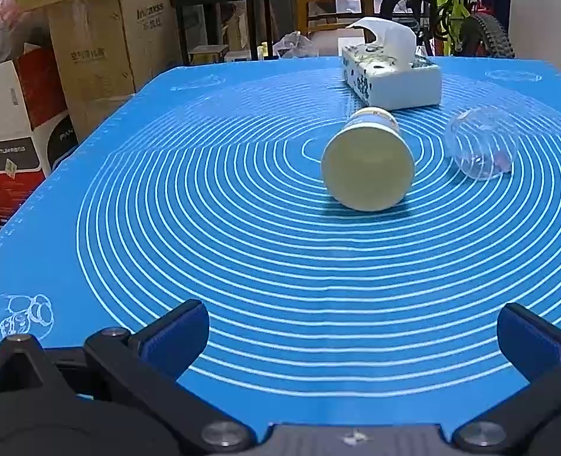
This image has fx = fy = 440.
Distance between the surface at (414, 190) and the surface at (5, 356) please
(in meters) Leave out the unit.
0.326
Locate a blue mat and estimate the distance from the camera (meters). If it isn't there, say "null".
(118, 239), 0.348 m
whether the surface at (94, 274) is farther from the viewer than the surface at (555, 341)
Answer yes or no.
yes
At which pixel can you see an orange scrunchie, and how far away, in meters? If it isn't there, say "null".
null
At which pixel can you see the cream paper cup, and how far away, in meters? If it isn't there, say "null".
(368, 159), 0.314 m
